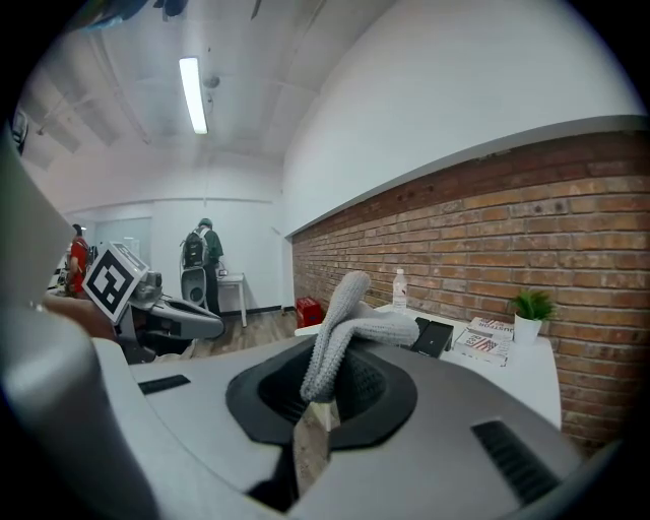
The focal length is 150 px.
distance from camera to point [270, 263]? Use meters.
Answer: 2.812 meters.
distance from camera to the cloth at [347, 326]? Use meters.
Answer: 0.084 meters.
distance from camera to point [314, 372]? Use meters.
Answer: 0.077 meters.
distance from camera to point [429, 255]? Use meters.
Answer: 0.679 meters.
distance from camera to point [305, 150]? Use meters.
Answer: 1.770 meters.
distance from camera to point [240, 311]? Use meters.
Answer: 2.498 meters.
